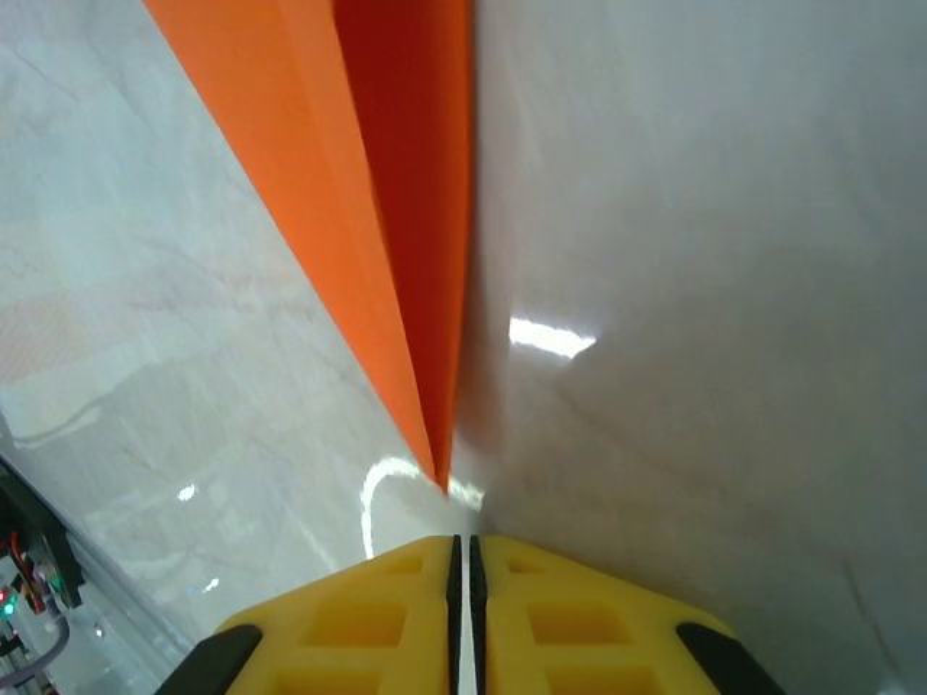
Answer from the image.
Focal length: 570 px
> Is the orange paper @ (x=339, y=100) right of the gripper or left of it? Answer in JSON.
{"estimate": "left"}
